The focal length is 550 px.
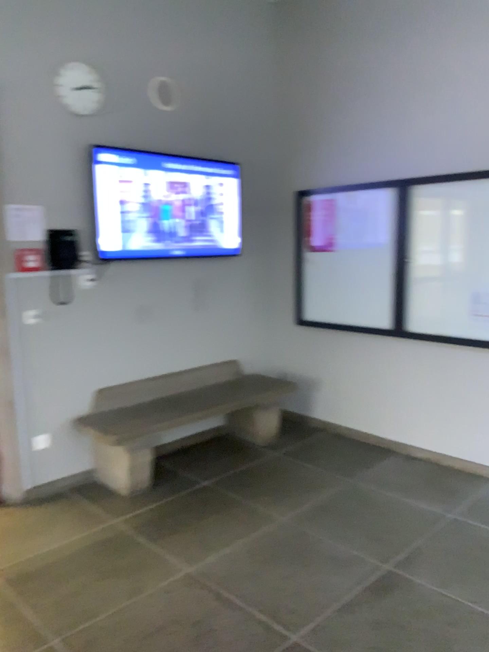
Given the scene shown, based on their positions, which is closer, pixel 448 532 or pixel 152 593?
pixel 152 593

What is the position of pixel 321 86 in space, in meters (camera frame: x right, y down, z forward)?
(0.61, -1.84, 4.34)

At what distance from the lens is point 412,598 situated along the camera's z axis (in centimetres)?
242

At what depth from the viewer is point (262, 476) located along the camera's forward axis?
12.1ft

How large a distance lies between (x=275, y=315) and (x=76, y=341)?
190 centimetres

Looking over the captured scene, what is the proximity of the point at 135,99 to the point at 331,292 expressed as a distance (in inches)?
82.0

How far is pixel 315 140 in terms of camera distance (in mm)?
4438

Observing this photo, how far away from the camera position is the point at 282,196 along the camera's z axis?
479cm

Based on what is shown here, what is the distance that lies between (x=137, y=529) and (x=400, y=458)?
1.95 meters

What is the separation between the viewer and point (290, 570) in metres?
2.62

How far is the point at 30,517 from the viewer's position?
10.4 feet

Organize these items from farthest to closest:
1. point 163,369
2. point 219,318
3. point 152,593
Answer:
point 219,318 → point 163,369 → point 152,593

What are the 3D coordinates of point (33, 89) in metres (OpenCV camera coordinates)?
(-1.24, -1.35, 3.23)

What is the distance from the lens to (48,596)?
2463mm

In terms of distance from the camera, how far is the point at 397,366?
162 inches

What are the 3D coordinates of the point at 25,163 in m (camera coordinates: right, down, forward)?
(-1.28, -0.92, 3.23)

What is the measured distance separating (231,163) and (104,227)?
4.20 feet

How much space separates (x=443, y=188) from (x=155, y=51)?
2184 mm

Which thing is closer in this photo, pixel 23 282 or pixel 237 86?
pixel 23 282

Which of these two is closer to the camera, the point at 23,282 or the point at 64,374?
the point at 23,282

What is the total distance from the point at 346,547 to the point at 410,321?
1781 mm

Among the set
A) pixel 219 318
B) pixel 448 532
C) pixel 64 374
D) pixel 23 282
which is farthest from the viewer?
pixel 219 318

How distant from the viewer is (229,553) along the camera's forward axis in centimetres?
278
